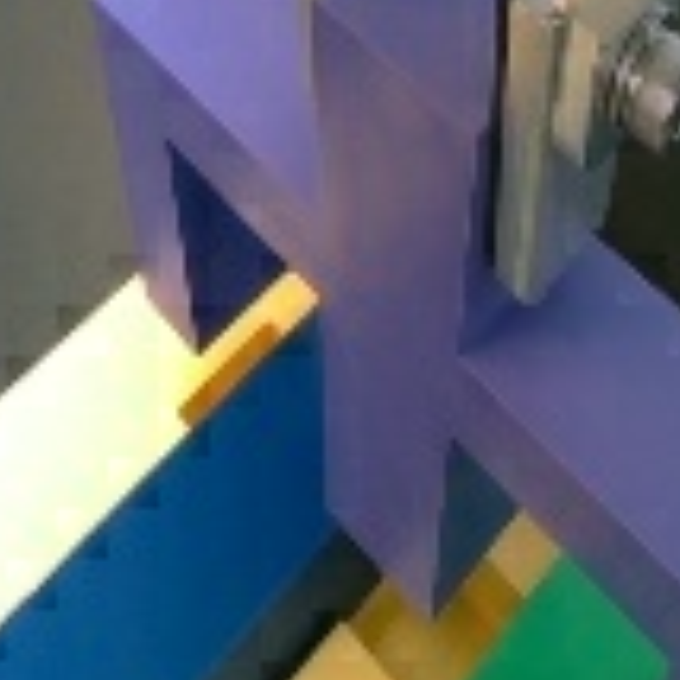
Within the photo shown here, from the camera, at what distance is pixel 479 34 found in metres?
0.13

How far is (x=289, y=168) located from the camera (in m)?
0.17

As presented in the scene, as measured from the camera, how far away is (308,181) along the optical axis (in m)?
0.17

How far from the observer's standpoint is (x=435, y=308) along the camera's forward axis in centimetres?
14.8

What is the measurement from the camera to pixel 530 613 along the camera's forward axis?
0.20 m

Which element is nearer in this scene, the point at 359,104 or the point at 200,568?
the point at 359,104

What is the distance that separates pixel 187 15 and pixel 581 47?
0.326 feet

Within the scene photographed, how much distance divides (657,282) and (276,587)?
17.4 cm

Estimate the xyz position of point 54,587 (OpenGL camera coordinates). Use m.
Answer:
(-0.059, -0.039, -0.208)

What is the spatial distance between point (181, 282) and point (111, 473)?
2.04 inches

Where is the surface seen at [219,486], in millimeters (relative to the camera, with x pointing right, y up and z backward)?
(-26, -24, -218)

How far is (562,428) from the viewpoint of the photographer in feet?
0.47

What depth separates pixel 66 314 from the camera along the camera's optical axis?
34.6cm

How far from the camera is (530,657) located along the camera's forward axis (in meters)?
0.20

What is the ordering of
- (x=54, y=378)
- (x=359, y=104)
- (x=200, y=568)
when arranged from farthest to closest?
(x=54, y=378) → (x=200, y=568) → (x=359, y=104)

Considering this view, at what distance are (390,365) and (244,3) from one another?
6.2 centimetres

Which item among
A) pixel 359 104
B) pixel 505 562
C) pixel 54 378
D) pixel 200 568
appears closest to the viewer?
pixel 359 104

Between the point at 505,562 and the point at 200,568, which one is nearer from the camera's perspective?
the point at 200,568

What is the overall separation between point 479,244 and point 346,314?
3.7cm

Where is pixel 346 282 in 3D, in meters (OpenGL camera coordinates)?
(0.001, 0.007, -0.165)

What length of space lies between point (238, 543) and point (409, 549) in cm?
4.0

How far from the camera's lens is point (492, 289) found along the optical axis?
0.481ft
